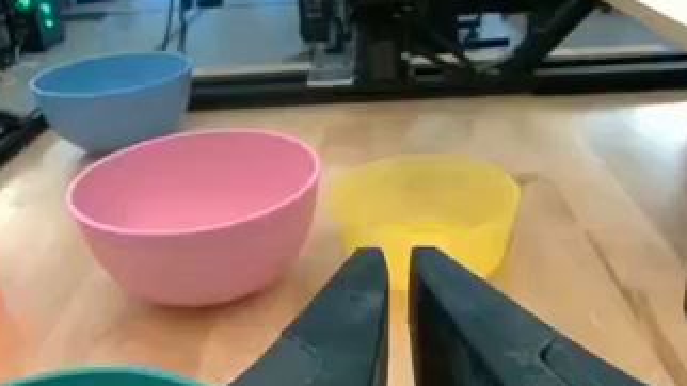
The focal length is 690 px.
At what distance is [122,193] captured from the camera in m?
0.442

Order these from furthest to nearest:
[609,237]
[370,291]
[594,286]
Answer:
1. [609,237]
2. [594,286]
3. [370,291]

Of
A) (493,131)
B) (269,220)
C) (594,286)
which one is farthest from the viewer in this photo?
(493,131)

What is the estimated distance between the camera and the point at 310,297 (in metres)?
0.414

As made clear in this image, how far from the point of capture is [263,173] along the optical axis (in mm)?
460

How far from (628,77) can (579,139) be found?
0.162m

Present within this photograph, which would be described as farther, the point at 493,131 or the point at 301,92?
the point at 301,92

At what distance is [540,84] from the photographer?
730 mm

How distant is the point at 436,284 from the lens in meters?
0.091

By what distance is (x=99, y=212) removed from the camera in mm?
418

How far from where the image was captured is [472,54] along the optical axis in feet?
2.758

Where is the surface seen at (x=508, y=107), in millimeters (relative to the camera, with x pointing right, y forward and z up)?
(168, 701, 87)

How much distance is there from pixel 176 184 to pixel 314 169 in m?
0.113

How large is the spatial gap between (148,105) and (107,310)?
25.0 cm

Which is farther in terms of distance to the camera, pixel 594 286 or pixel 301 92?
pixel 301 92

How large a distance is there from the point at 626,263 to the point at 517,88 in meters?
0.345

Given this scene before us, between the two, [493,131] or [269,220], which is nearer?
[269,220]

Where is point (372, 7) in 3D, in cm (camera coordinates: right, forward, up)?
(3.0, 71.3, 19.3)

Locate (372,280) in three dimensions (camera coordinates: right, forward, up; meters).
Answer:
(0.004, 0.092, -0.012)

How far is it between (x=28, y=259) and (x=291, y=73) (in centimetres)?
39.4

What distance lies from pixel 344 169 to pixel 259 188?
136mm

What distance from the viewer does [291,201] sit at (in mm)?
369

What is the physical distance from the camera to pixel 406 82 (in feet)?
2.443
